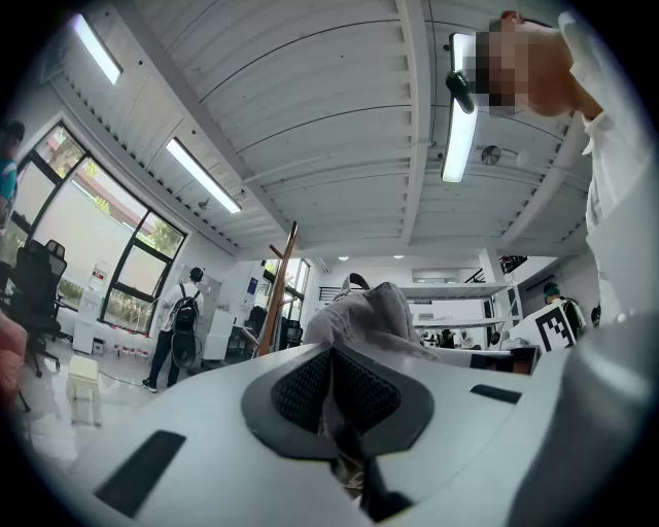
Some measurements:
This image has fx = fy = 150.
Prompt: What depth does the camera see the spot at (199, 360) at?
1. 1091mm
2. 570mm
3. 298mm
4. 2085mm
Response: 4

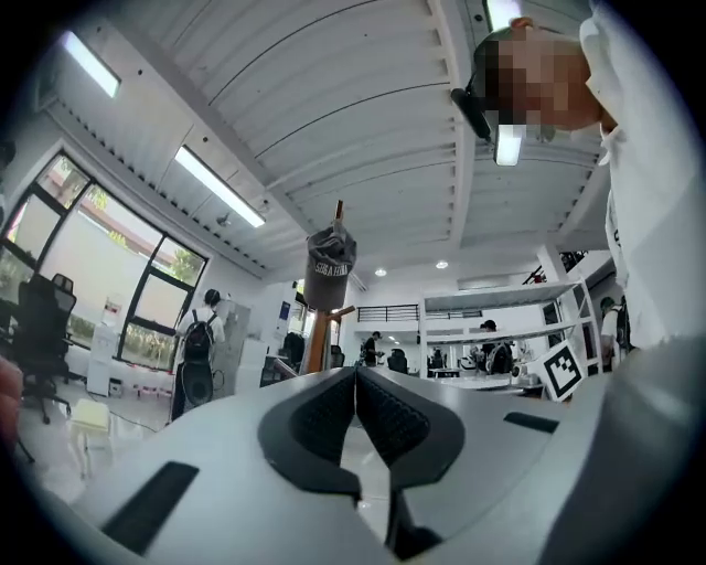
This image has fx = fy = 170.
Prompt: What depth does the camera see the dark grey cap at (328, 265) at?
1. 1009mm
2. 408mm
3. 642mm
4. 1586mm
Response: 2

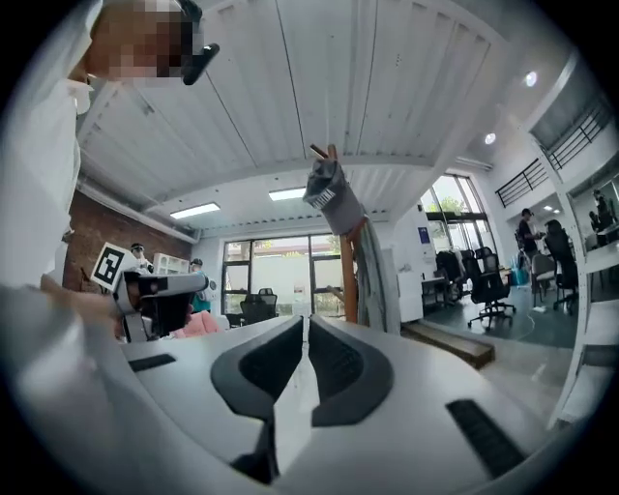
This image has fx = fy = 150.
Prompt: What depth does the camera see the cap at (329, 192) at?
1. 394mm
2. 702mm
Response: 1

